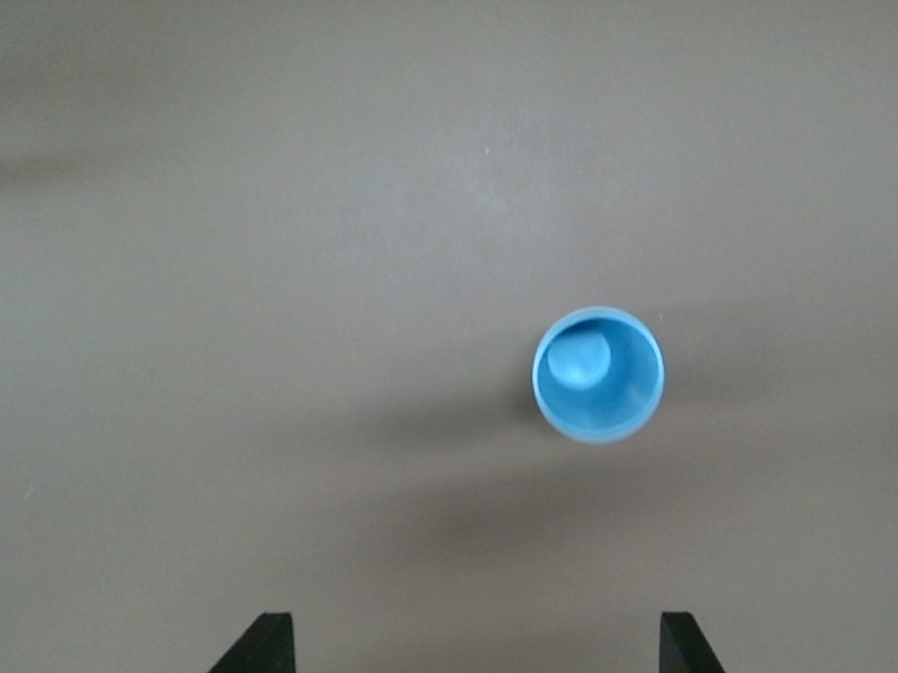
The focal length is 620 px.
Input: How far off is the blue cup at (597, 375) from the hand's fingertips? A rough figure will do.
Output: 0.34 m.
